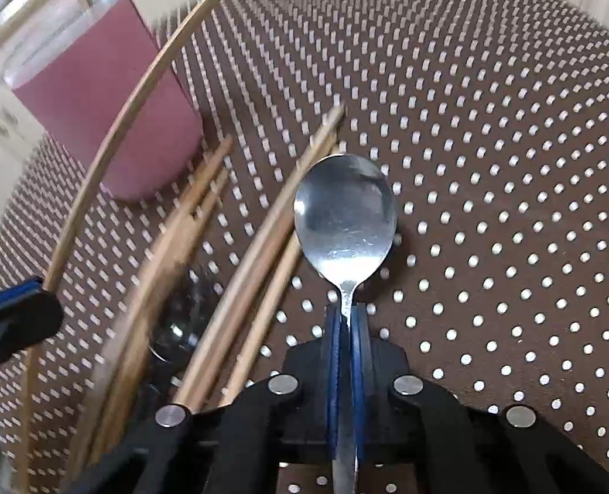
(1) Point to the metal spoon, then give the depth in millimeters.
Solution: (346, 215), 138 millimeters
